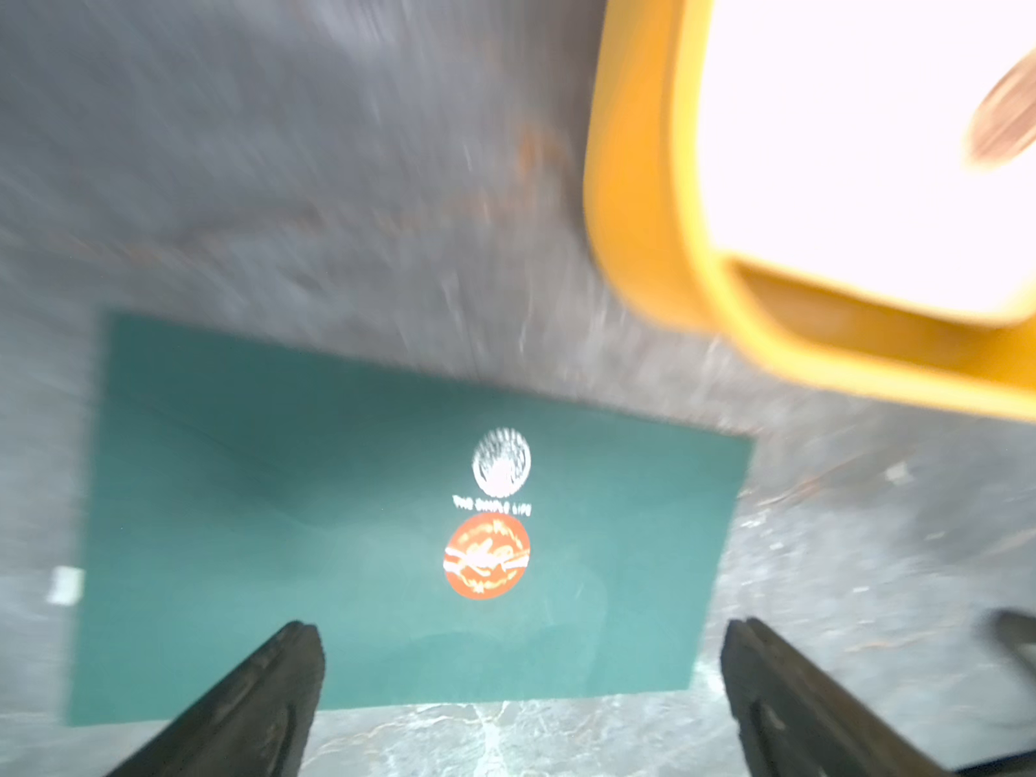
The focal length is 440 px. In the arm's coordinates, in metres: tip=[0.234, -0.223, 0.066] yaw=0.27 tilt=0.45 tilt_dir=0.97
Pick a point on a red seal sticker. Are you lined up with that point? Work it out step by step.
Red seal sticker: pixel (487, 548)
Spot straight below the gripper: (461, 514)
Offset right in the image ~ 0.009 m
Offset up in the image ~ -0.014 m
Image right, in the arm's axes = (cos(yaw), sin(yaw)) = (cos(0.27), sin(0.27)) = (0.964, 0.267)
Image up, in the arm's axes = (-sin(yaw), cos(yaw)) = (-0.267, 0.964)
Move = offset right * image right + offset up * image up = 0.009 * (0.964, 0.267) + (-0.014) * (-0.267, 0.964) = (0.012, -0.011) m
New position = tip + move = (0.234, -0.223) + (0.012, -0.011) = (0.246, -0.234) m
Distance to move = sqrt(0.012**2 + (-0.011)**2) = 0.016 m
Lined up (within 0.02 m)? 0.016 < 0.02, so yes
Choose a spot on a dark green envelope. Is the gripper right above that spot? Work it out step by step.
Dark green envelope: pixel (280, 465)
Spot straight below the gripper: (461, 514)
Offset right in the image ~ -0.054 m
Offset up in the image ~ 0.023 m
Image right, in the arm's axes = (cos(yaw), sin(yaw)) = (cos(0.27), sin(0.27)) = (0.964, 0.267)
Image up, in the arm's axes = (-sin(yaw), cos(yaw)) = (-0.267, 0.964)
Move = offset right * image right + offset up * image up = -0.054 * (0.964, 0.267) + 0.023 * (-0.267, 0.964) = (-0.058, 0.008) m
New position = tip + move = (0.234, -0.223) + (-0.058, 0.008) = (0.176, -0.215) m
Distance to move = sqrt((-0.058)**2 + 0.008**2) = 0.059 m
Lined up (within 0.02 m)? 0.059 >= 0.02, so no
